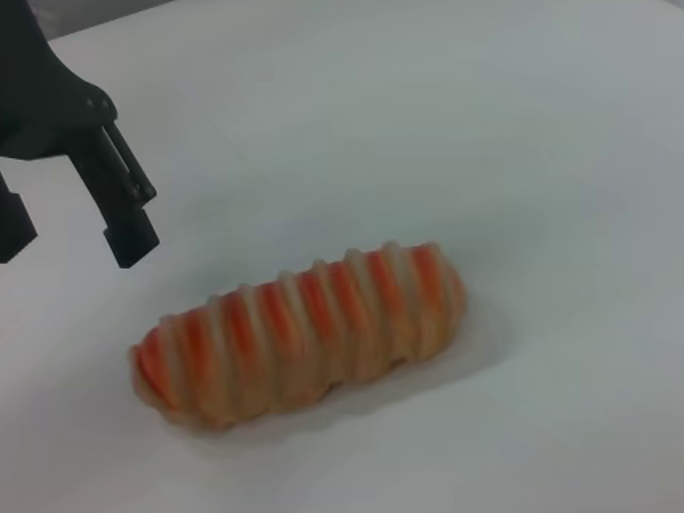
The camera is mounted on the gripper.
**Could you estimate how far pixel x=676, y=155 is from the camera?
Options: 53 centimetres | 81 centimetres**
53 centimetres

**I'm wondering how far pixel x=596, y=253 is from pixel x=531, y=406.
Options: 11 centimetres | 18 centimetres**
11 centimetres

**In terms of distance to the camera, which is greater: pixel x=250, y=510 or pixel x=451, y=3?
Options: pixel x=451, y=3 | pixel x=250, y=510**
pixel x=451, y=3

